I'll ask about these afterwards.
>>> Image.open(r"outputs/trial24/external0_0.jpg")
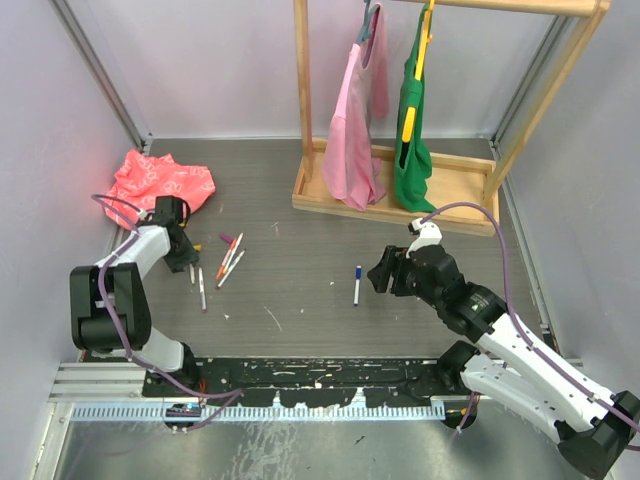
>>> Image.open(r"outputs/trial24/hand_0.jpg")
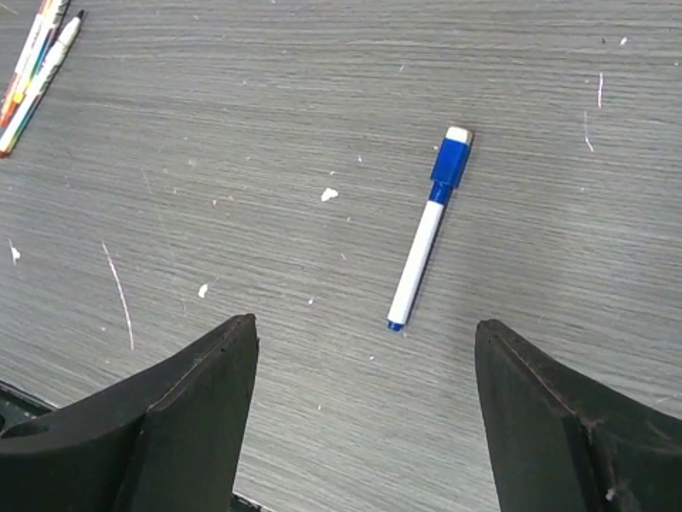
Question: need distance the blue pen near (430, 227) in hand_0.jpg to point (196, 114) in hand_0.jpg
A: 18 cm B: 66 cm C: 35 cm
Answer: A

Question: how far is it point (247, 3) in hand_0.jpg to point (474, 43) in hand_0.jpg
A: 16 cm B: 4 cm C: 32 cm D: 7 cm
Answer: A

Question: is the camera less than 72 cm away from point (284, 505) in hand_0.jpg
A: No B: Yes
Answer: B

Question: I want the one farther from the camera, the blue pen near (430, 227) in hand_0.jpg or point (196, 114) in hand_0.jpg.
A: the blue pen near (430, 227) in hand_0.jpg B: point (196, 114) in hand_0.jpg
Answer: B

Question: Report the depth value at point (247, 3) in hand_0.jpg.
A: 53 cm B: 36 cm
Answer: B

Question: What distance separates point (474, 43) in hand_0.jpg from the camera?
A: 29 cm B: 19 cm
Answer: A

